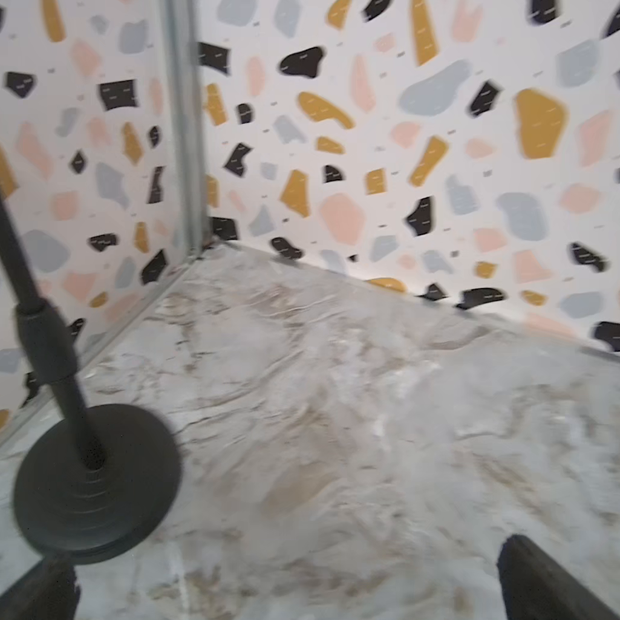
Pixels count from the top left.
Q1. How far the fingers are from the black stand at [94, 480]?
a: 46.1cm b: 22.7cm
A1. b

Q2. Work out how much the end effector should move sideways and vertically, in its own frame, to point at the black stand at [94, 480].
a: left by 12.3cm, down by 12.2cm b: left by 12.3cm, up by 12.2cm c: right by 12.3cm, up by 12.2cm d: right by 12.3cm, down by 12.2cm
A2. a

